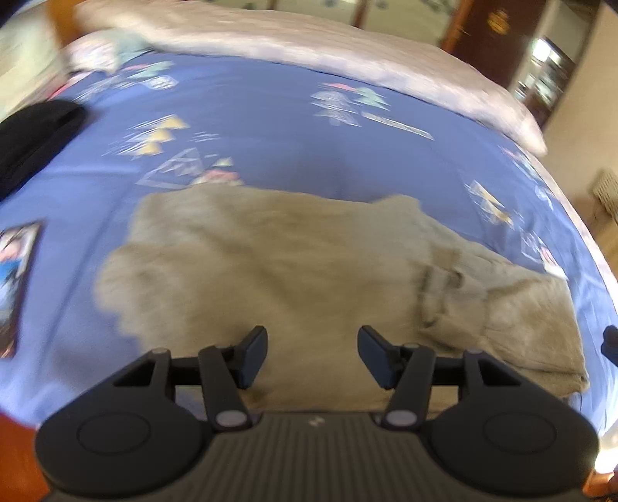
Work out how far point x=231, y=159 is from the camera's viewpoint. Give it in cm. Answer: 36.5
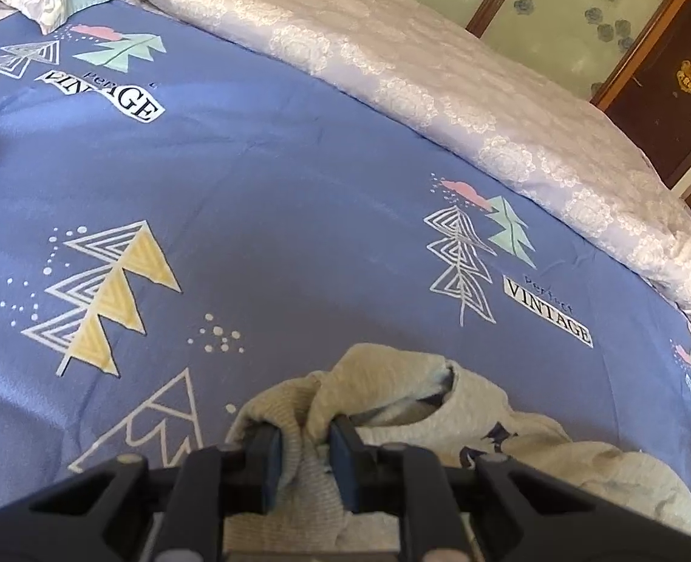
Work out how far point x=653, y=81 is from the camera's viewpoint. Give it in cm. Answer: 190.0
